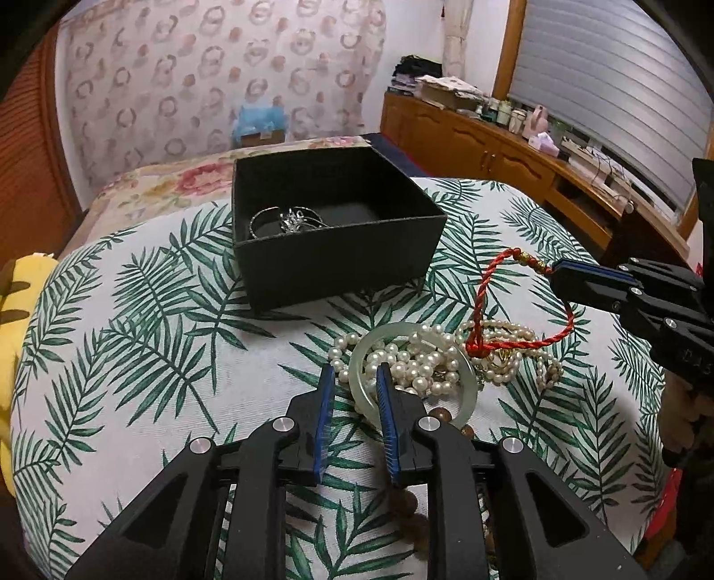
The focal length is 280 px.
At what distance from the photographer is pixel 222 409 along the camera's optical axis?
0.411 feet

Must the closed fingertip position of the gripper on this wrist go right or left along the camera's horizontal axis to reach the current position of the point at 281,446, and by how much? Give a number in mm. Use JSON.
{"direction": "left", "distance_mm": 22}

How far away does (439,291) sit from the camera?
198 millimetres

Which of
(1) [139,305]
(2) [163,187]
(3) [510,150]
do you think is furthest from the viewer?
(3) [510,150]

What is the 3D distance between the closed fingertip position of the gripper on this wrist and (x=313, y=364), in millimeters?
31

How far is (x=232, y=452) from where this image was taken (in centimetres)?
6.9

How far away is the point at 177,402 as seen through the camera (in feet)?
0.401

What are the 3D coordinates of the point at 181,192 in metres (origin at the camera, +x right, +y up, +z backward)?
(-0.648, 0.414, -0.803)

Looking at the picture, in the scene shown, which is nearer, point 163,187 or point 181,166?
point 163,187

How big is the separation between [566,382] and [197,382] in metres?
0.248

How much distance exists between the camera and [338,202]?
25.5 centimetres

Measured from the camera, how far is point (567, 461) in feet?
0.383

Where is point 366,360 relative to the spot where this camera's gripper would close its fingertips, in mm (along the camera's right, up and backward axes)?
(5, 5, -12)

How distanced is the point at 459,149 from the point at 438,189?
139.9 cm

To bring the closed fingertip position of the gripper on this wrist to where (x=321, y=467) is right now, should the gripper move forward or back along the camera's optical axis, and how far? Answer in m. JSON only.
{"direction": "back", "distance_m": 0.063}

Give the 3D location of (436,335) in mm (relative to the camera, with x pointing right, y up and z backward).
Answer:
(46, -18, -153)

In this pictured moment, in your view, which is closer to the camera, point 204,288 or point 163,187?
point 204,288

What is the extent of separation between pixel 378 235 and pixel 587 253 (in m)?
0.347

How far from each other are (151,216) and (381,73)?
196.5 cm

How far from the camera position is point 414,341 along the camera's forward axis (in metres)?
0.154

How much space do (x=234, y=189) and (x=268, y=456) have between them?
16.1cm

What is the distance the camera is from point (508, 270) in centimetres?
22.7

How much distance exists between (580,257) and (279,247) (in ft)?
1.215

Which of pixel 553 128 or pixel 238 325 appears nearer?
pixel 238 325

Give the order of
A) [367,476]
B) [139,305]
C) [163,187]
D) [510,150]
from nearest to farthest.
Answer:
[367,476], [139,305], [163,187], [510,150]

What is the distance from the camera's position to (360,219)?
24.4cm

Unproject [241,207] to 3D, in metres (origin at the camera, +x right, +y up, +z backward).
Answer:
(-0.089, 0.075, -0.190)
